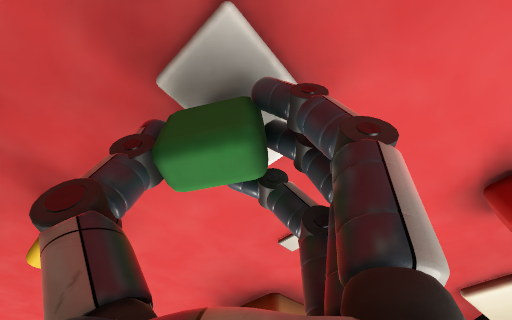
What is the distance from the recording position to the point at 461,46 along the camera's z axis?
0.429 ft

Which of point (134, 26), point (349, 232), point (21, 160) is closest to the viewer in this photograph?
point (349, 232)

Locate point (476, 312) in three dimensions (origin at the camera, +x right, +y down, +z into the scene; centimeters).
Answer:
(31.0, 21.5, 35.0)

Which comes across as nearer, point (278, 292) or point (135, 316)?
point (135, 316)

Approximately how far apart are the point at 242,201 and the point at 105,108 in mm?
120

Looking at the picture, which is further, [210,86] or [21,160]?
[21,160]

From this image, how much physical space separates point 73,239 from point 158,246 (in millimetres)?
201

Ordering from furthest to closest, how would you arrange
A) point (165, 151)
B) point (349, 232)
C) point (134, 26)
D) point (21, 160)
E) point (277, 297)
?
point (277, 297), point (21, 160), point (134, 26), point (165, 151), point (349, 232)

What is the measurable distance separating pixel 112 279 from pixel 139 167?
1.99 inches

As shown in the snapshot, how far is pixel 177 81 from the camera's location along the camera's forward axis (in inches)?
5.37

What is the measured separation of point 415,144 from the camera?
6.72 inches

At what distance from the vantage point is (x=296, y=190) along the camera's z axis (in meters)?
0.121

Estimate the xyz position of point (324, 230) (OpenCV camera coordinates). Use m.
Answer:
(0.028, 0.029, 0.102)

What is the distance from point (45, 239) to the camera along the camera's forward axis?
74mm

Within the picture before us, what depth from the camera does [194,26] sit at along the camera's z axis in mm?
126

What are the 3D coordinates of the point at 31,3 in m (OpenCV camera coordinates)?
(-0.109, -0.076, 0.121)

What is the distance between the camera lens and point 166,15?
0.123m

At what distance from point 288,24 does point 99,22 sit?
96 mm

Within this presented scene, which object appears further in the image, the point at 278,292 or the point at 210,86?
the point at 278,292

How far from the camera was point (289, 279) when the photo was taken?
11.63 inches

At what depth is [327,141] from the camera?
84mm

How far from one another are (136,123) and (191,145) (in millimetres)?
82

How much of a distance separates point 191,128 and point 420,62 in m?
0.128
